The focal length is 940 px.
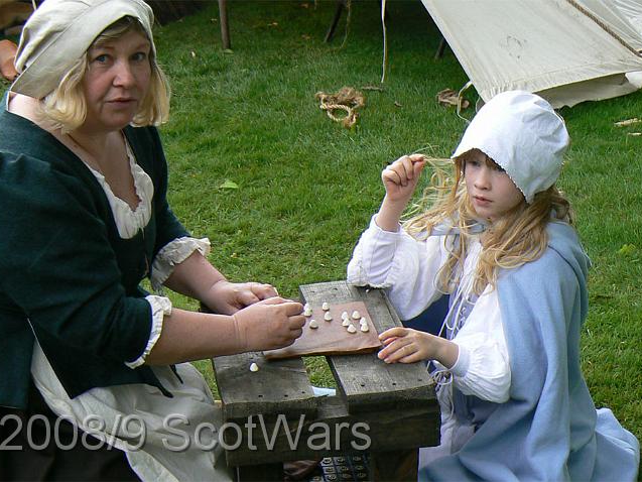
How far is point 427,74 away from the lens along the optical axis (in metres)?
6.86

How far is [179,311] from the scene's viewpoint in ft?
7.30

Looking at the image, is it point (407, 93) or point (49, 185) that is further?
point (407, 93)

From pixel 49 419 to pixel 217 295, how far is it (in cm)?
62

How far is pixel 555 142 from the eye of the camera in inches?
99.3

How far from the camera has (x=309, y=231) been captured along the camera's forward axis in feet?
15.4

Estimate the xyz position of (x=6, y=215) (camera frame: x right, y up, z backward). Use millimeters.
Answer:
(-656, 54, -1944)

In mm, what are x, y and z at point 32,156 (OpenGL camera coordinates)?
(-627, 183, -2030)

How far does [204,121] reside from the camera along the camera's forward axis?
6.09 metres

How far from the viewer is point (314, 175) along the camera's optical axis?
17.5 ft

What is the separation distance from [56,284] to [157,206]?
2.33 feet

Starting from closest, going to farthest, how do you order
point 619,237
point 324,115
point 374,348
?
point 374,348, point 619,237, point 324,115

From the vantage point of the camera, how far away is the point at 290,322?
7.55 feet

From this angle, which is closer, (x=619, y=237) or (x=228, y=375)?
(x=228, y=375)

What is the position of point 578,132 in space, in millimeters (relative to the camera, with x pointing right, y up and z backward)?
(1603, 676, -5869)

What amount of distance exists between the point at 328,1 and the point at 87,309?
24.3 feet

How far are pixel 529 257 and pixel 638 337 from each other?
1471 millimetres

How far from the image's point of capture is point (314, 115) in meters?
6.17

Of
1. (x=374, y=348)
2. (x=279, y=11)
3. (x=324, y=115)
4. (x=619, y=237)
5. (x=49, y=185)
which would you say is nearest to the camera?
(x=49, y=185)

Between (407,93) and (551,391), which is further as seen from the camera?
(407,93)

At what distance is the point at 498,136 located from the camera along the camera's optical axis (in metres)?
2.49

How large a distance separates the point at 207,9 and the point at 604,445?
22.5ft

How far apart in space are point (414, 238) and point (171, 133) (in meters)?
3.44
